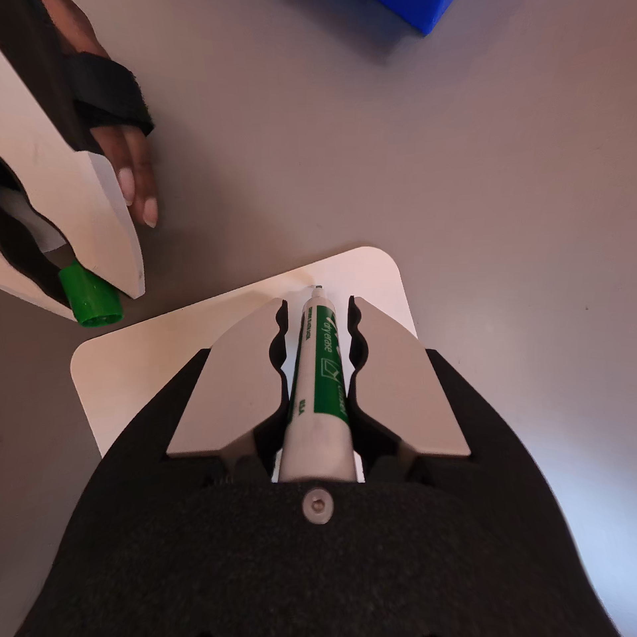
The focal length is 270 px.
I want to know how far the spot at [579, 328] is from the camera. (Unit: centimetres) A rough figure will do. 16
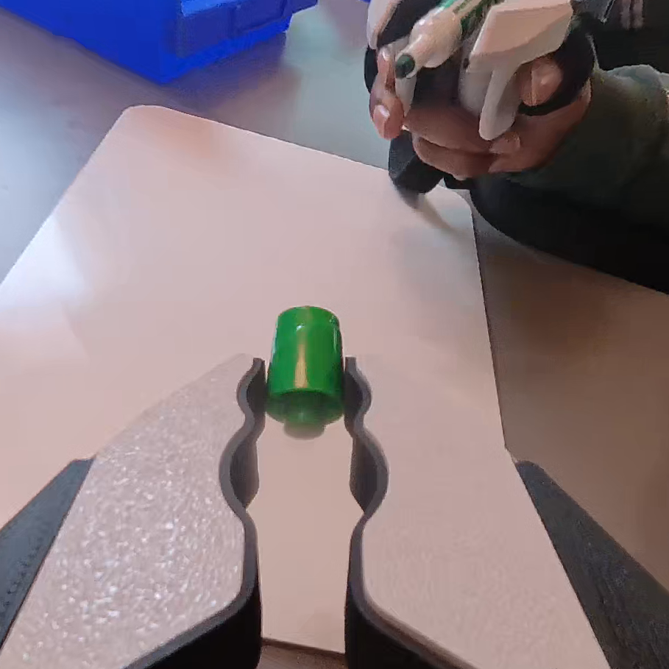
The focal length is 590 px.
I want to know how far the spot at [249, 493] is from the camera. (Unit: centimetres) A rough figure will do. 10
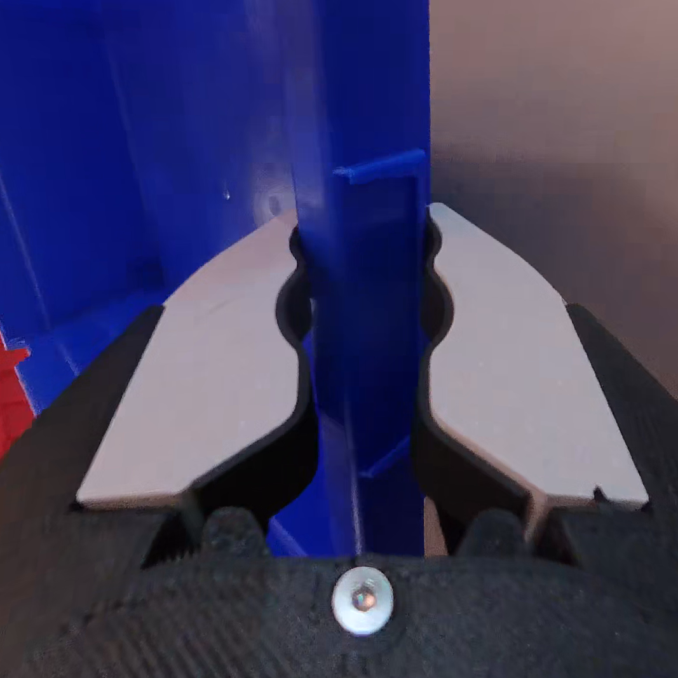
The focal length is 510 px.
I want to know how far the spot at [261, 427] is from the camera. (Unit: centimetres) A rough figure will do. 7
